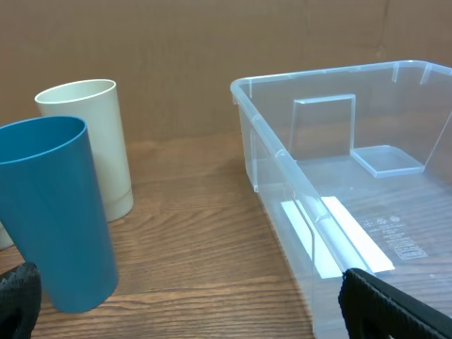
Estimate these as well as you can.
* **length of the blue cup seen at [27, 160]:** 179 millimeters
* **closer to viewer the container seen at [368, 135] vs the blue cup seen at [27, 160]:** The blue cup
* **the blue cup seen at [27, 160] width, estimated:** 77 millimeters
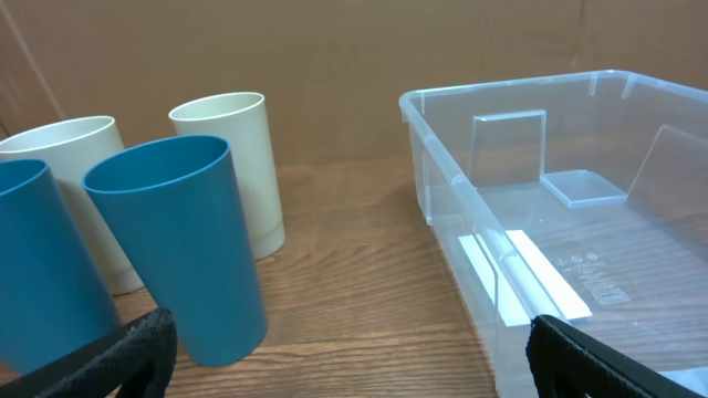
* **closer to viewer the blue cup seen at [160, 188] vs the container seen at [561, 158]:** The blue cup
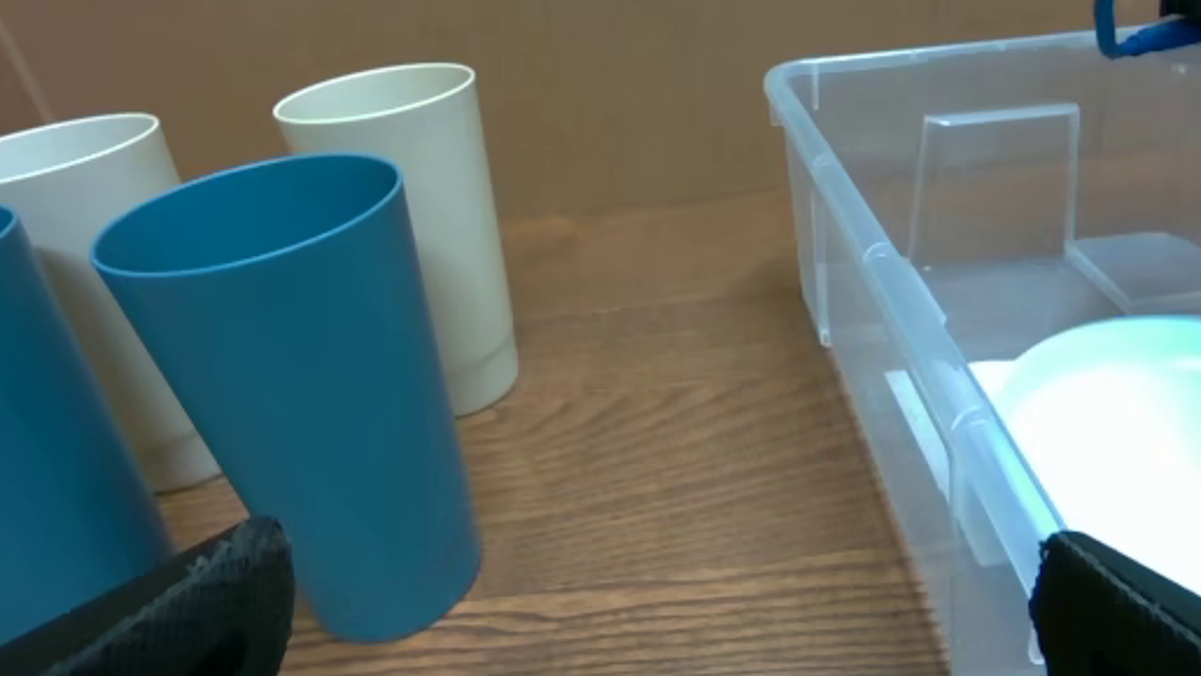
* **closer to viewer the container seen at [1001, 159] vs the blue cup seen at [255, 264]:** The blue cup
